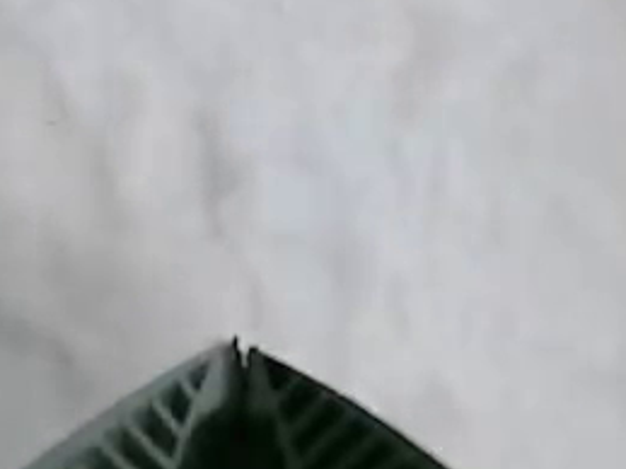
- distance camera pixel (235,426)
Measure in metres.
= 0.121
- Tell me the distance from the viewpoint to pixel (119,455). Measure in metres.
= 0.105
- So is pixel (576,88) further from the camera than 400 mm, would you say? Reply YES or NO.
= NO
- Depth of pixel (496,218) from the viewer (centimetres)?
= 16.8
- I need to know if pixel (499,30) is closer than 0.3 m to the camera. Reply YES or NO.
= YES
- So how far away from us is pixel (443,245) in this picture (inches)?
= 6.7
